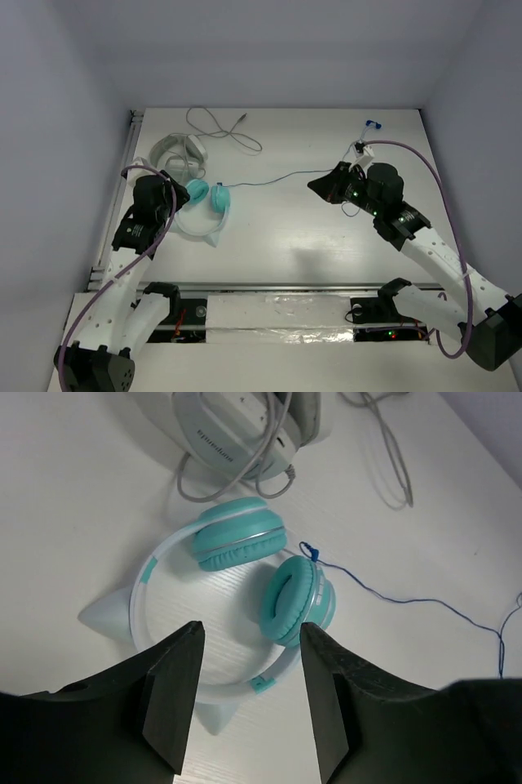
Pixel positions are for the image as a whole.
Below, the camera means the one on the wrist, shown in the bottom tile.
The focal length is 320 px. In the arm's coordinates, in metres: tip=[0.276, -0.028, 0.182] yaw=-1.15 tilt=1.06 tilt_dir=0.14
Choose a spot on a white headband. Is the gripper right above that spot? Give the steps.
White headband: pixel (143, 596)
Spot straight below the gripper: (175, 625)
Offset right in the picture: about -0.033 m
Offset up in the picture: about 0.025 m
Picture right, in the arm's axes = (cos(yaw), sin(yaw)) = (cos(-1.15), sin(-1.15)) = (0.408, -0.913)
Picture up, in the arm's axes = (-sin(yaw), cos(yaw)) = (0.913, 0.408)
Move = offset right * picture right + offset up * picture up = -0.033 * (0.408, -0.913) + 0.025 * (0.913, 0.408) = (0.009, 0.040) m
Target = tip + move = (0.276, -0.028) + (0.009, 0.040) = (0.285, 0.012) m
Length of the move = sqrt(0.009^2 + 0.040^2) = 0.041 m
Lined up (within 0.02 m)? 0.041 >= 0.02, so no
